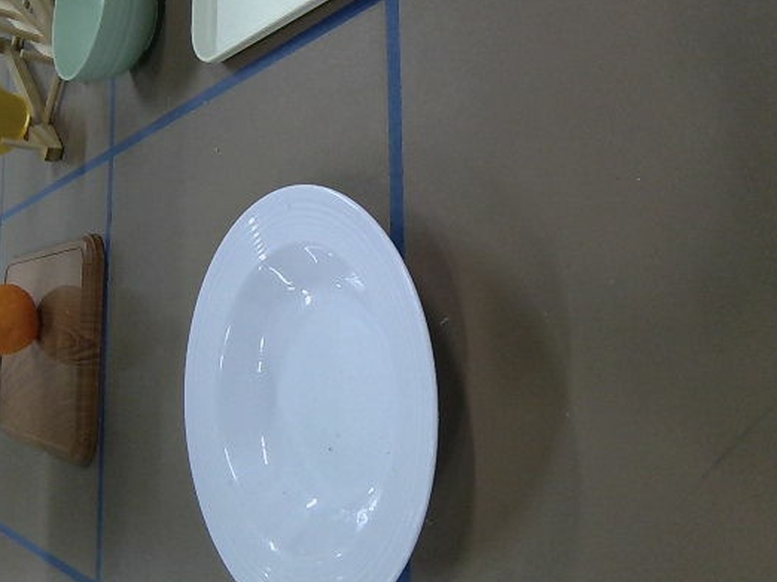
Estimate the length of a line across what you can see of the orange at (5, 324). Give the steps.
True size ≈ 7.3 cm
Endpoints: (5, 285), (5, 353)
Apparent size = 353 - 285 = 68 px
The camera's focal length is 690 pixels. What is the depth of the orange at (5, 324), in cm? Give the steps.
Distance = focal length * true size / apparent size = 690 * 7.3 / 68 = 74.1 cm
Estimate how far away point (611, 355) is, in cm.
26.5
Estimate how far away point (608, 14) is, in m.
0.276
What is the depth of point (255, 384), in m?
0.414
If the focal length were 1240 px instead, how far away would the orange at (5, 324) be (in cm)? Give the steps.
Distance = focal length * true size / apparent size = 1240 * 7.3 / 68 = 133.1 cm
